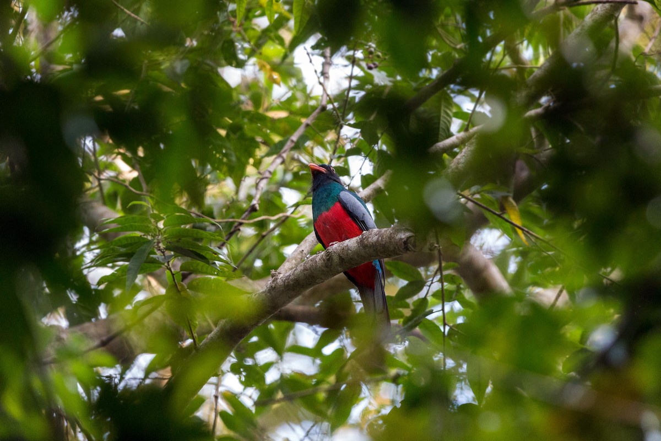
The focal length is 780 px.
Operator: Would a 20 centimetres slot accommodate the trogon at (345, 226) widthwise? True or false?
Robot: True.
Operator: What's the overall length of the trogon at (345, 226), in cm? Leave out the unit.
Robot: 29
